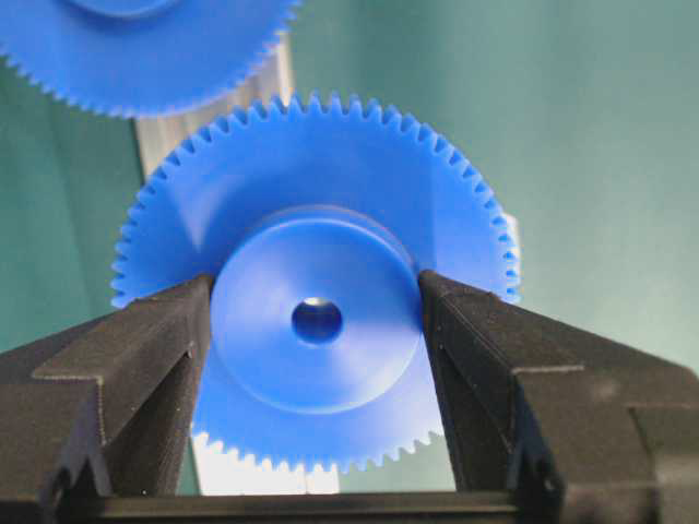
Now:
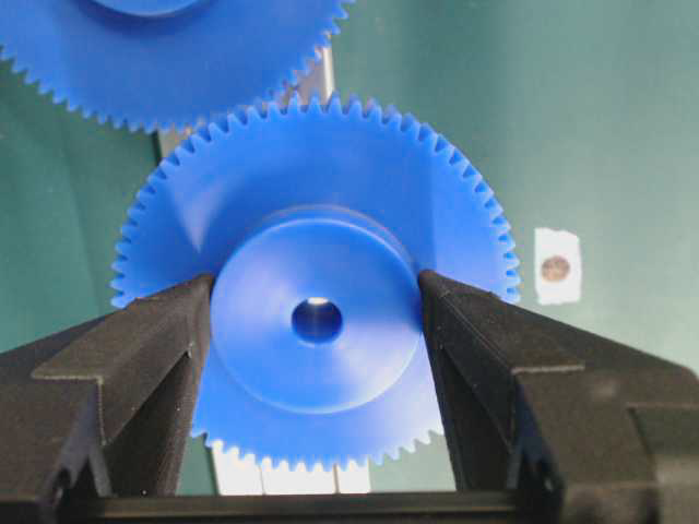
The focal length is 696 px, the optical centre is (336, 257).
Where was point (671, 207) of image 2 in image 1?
[597, 187]
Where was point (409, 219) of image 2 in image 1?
moved
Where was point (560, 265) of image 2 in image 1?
hidden
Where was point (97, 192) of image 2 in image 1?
[84, 179]
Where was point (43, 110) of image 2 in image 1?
[33, 101]
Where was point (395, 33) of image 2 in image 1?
[347, 34]
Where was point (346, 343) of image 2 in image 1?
moved
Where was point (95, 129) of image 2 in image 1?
[82, 122]
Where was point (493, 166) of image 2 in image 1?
hidden
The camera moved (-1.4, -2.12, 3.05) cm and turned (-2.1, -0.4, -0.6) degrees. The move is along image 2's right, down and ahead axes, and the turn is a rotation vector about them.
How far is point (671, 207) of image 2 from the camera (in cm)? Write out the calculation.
Same point in image 1: (597, 187)
Lens distortion: small
Without the rotation = (597, 187) rotated by (2.1, 0.4, 0.6) degrees = (605, 164)
Disparity in x = 605 - 671 = -66 px
Pixels from centre = 605 - 336 = 269 px
Depth = (focal length × move right - pixels from centre × move ahead) / disparity = (696 × (-1.4) - 269 × 3.05) / (-66) = (-974.4 - 820.45) / (-66) = -1794.85 / (-66) = 27.2 cm
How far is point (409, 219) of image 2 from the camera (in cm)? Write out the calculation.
Same point in image 1: it moved, so can't triangulate
Estimated depth ≈ 16.8 cm
